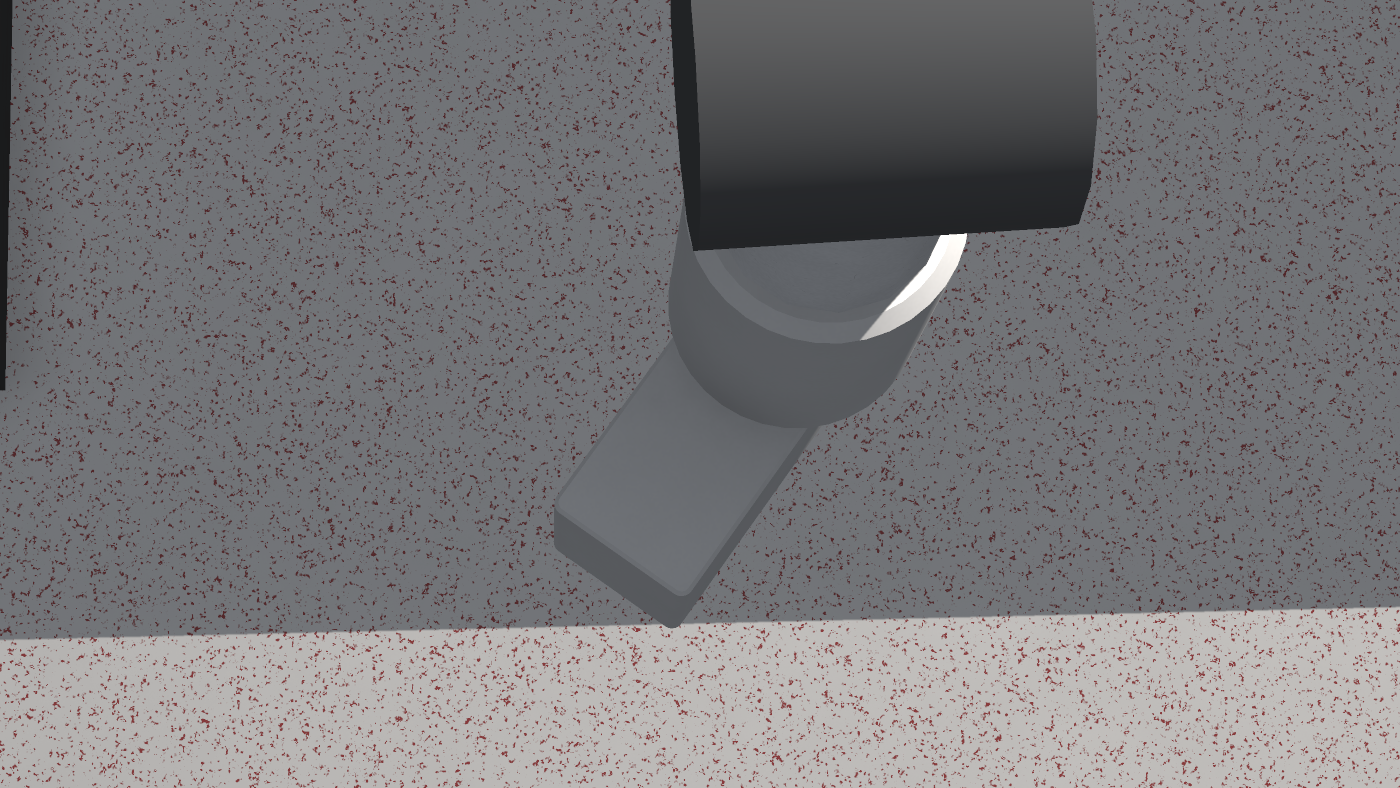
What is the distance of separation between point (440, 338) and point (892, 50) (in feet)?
3.868

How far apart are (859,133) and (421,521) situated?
1.162 metres

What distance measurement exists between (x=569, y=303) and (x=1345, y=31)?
47.3 cm

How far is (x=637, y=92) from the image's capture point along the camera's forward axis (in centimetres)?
160.9

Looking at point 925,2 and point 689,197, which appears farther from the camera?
point 689,197

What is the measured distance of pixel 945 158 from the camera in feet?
1.365

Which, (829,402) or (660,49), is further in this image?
(660,49)

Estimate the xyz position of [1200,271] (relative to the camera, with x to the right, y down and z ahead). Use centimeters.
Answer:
(28.1, -6.9, 160.5)

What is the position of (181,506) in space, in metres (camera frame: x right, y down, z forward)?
(-0.281, 0.061, 1.550)

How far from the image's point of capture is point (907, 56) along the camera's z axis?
1.344 feet

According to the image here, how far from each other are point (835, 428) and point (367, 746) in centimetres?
30.8

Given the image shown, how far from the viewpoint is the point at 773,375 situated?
530mm

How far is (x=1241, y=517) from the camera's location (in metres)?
1.578

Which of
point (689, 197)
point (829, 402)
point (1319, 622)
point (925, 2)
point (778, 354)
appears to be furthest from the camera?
point (1319, 622)

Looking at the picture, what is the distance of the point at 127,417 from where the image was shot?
1558 millimetres

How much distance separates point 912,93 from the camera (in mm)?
411

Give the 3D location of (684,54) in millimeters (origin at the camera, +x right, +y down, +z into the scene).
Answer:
(-2, -51, 431)

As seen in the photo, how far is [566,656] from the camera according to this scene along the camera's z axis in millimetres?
1545

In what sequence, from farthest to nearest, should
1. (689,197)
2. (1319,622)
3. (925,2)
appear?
(1319,622), (689,197), (925,2)

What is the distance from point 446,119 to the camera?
5.251 ft

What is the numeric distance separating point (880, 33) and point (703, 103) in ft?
0.090

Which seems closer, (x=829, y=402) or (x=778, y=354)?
(x=778, y=354)

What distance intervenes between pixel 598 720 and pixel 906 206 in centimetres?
113.8
